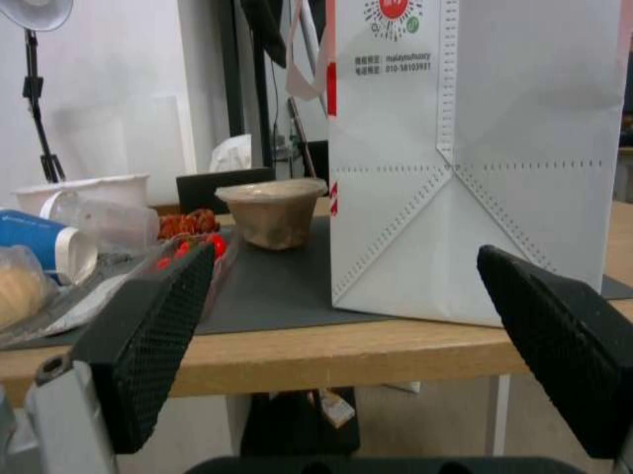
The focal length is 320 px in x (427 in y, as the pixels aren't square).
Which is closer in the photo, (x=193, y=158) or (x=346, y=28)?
(x=346, y=28)

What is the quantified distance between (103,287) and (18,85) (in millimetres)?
755

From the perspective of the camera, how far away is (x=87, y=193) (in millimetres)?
522

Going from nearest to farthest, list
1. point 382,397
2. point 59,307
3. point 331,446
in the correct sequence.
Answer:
point 59,307 < point 331,446 < point 382,397

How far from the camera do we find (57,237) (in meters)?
0.37

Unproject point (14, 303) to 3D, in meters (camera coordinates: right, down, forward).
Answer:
(-0.285, 0.045, 0.297)

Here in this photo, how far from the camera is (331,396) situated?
1.21m

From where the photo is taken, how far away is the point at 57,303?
13.43 inches

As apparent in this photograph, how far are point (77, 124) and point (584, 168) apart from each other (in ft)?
3.39

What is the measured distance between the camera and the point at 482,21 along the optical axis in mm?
199

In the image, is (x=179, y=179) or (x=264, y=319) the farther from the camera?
(x=179, y=179)

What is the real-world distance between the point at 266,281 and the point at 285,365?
0.457 ft

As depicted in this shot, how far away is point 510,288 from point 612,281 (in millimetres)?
227

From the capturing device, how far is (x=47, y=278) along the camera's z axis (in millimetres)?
343

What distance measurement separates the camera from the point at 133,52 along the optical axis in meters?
0.80

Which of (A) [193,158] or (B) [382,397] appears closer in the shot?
(A) [193,158]

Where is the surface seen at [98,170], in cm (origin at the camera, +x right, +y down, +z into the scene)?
(-59.0, -14.0, 84.9)

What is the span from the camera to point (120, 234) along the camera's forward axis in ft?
1.49

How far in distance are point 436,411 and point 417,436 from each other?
0.15 m

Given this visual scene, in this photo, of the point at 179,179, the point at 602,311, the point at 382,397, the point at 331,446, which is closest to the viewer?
the point at 602,311

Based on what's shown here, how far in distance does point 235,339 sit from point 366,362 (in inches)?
4.02

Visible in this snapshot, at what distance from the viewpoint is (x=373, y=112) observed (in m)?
0.23

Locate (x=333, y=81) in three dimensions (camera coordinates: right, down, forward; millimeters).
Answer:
(12, -90, 240)
